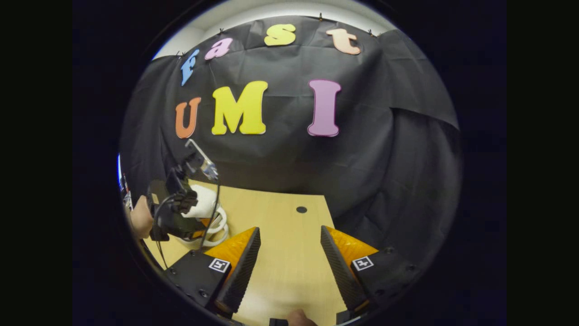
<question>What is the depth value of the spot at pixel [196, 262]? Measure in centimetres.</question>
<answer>It's about 6.6cm away.</answer>
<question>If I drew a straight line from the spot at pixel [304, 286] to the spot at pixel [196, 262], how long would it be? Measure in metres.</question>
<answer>They're about 0.417m apart.</answer>
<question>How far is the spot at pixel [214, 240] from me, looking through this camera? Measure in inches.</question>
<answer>I'd estimate 18.7in.</answer>
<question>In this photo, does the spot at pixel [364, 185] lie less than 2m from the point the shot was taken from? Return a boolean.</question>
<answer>True</answer>
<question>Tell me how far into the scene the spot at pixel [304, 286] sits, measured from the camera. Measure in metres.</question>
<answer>The spot at pixel [304, 286] sits about 0.323m away.</answer>
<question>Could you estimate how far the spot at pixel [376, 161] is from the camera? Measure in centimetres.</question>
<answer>It's about 73.4cm away.</answer>
